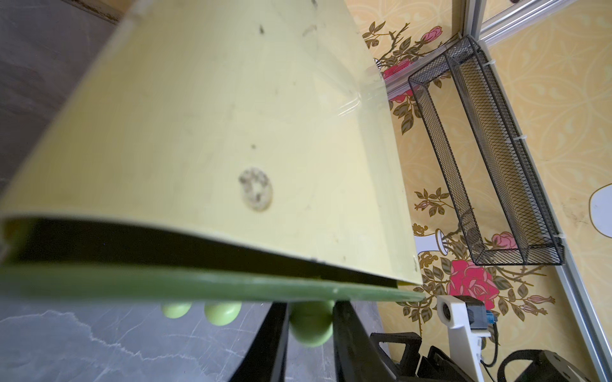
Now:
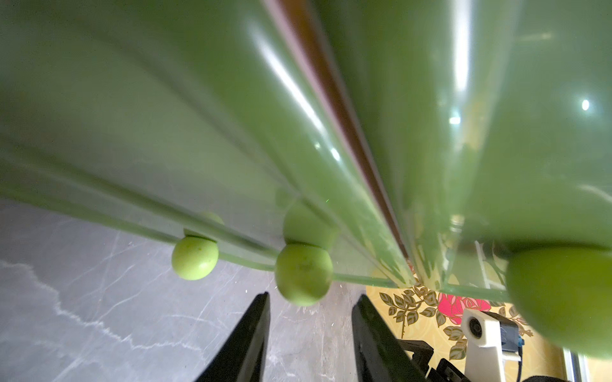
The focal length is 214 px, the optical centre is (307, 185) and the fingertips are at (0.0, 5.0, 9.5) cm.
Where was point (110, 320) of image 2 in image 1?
[124, 341]
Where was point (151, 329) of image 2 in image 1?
[155, 346]
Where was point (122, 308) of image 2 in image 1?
[132, 333]
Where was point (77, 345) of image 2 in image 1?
[105, 359]
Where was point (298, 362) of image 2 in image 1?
[295, 366]
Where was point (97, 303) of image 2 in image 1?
[115, 331]
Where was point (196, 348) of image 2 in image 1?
[191, 357]
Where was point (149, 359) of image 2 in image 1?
[155, 367]
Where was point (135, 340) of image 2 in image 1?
[144, 354]
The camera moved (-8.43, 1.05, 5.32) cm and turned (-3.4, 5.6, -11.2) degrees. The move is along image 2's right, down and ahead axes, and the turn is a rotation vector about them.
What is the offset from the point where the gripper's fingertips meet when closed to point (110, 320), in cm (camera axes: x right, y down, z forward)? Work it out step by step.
In image 1: (124, 341)
Lens distortion: small
With the camera's turn undone = (124, 341) rotated by (3.4, -5.6, 11.2) degrees = (64, 295)
Disparity in x = 64 - 110 = -46 px
Pixels from centre = 64 - 307 = -243 px
Depth = (focal length * move right - pixels from centre * move ahead) / disparity = (214 * (-8.43) - (-243) * 5.32) / (-46) = (-1804.02 - (-1292.76)) / (-46) = -511.26 / (-46) = 11.1 cm
Right of the camera ≈ -10.3 cm
Down from the camera ≈ 6.6 cm
Offset = (right, down, depth) - fingertips = (-10.3, 6.6, 11.1) - (0.0, 5.0, 9.5) = (-10.3, 1.6, 1.6) cm
Is that point where the fingertips would close? no
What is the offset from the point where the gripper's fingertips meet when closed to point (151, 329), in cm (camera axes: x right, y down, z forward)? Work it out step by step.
In image 1: (155, 346)
Lens distortion: small
With the camera's turn undone = (155, 346) rotated by (3.4, -5.6, 11.2) degrees = (99, 304)
Disparity in x = 99 - 151 = -52 px
Pixels from centre = 99 - 307 = -208 px
Depth = (focal length * move right - pixels from centre * move ahead) / disparity = (214 * (-8.43) - (-208) * 5.32) / (-52) = (-1804.02 - (-1106.56)) / (-52) = -697.46 / (-52) = 13.4 cm
Right of the camera ≈ -9.8 cm
Down from the camera ≈ 8.6 cm
Offset = (right, down, depth) - fingertips = (-9.8, 8.6, 13.4) - (0.0, 5.0, 9.5) = (-9.8, 3.6, 3.9) cm
Is that point where the fingertips would close? no
